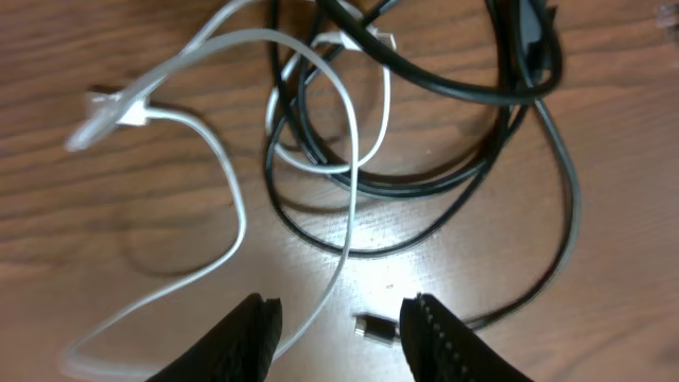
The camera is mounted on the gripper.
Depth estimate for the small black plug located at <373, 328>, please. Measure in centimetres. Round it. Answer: 23
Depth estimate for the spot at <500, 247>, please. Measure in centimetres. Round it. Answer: 22
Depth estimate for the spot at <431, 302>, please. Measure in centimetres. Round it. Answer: 9
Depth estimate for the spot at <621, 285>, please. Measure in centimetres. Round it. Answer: 24
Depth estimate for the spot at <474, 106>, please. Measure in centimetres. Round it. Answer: 19
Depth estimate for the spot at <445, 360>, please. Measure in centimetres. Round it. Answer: 7
